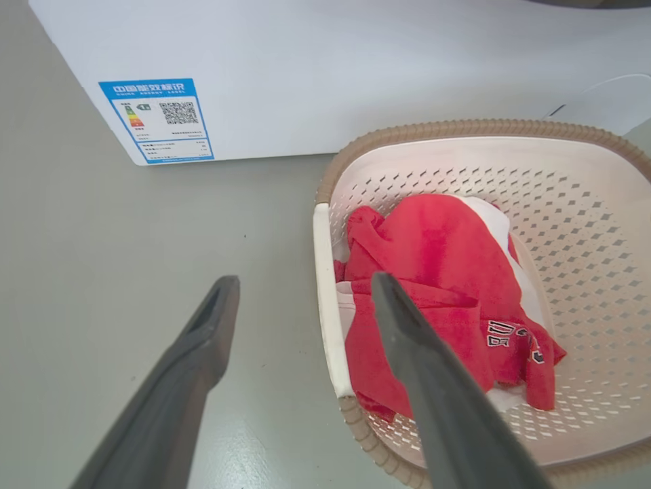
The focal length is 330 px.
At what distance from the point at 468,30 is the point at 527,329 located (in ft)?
0.837

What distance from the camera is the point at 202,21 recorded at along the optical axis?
21.1 centimetres

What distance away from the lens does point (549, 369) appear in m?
0.294

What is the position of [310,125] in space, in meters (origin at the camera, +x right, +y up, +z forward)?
(-0.016, 0.123, 0.335)

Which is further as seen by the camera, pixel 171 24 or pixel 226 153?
pixel 226 153

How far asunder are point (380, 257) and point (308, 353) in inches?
5.04

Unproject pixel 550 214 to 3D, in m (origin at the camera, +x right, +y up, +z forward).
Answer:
(0.234, 0.031, 0.349)

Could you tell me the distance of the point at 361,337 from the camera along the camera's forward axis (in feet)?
0.906

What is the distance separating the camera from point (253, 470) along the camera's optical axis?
0.983 feet

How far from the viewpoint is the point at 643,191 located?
0.282 metres

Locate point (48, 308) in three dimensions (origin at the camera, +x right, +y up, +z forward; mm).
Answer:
(-283, -65, 319)

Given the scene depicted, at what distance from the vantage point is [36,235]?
1.094 feet

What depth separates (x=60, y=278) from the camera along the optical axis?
327 mm

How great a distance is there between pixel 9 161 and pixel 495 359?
21.90 inches

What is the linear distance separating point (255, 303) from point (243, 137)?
173mm

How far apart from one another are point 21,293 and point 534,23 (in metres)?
0.528

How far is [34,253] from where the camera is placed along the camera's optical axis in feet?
1.077

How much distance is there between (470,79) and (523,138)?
0.244ft

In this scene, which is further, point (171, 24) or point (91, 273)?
point (91, 273)

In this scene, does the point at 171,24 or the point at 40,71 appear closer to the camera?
the point at 171,24

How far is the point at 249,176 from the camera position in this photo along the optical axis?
383 millimetres

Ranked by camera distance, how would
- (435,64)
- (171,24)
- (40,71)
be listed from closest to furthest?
(171,24), (435,64), (40,71)

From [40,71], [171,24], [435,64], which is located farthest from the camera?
[40,71]
